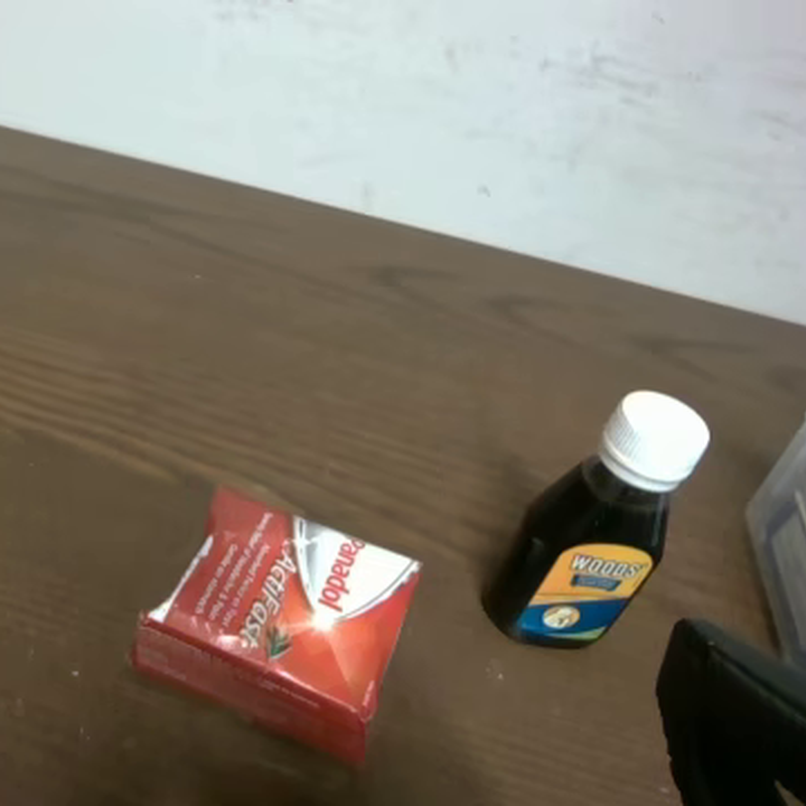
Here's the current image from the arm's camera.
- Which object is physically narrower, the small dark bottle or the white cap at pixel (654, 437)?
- The white cap.
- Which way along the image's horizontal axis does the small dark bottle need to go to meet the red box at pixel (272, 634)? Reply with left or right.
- Left.
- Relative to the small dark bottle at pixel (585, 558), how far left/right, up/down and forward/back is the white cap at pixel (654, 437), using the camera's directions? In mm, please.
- Right 11 millimeters / up 45 millimeters / back 29 millimeters.
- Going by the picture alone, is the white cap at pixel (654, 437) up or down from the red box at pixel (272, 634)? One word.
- Up.
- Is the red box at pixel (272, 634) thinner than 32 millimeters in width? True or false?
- False.
